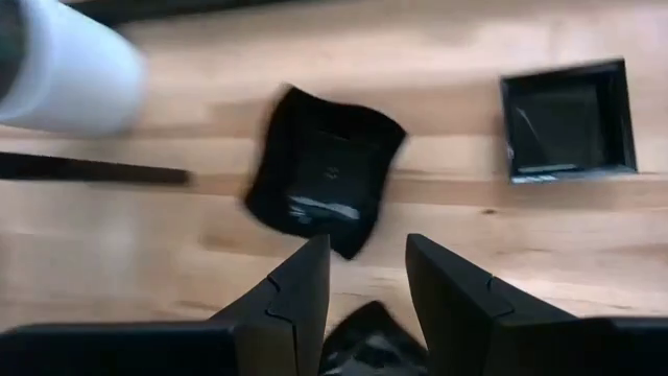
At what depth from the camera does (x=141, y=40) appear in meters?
0.285

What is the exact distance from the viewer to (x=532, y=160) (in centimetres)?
19.7

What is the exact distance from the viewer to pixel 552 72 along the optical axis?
18.8 cm

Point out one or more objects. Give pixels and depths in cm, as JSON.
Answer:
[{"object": "wavy plate", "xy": [325, 172], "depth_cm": 23.7}, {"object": "square plate", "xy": [566, 117], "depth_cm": 19.3}]

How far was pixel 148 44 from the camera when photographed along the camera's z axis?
11.14 inches

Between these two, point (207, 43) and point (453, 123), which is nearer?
point (453, 123)

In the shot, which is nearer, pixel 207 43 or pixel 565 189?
pixel 565 189

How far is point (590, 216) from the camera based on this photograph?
0.637ft

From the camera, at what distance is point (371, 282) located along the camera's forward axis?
229 millimetres

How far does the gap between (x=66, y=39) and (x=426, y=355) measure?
1.024 feet

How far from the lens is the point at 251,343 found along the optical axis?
0.038 m

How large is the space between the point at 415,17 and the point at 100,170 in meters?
0.220

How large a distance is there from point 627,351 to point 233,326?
0.041m

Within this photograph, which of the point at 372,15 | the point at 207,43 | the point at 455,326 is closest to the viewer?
the point at 455,326

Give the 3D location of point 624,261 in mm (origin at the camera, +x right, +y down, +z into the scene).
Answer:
(164, 41, 189)

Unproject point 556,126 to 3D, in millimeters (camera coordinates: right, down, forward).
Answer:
(128, -36, 194)

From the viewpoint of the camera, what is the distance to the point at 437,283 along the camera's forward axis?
78 millimetres

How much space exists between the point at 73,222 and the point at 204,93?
0.578ft
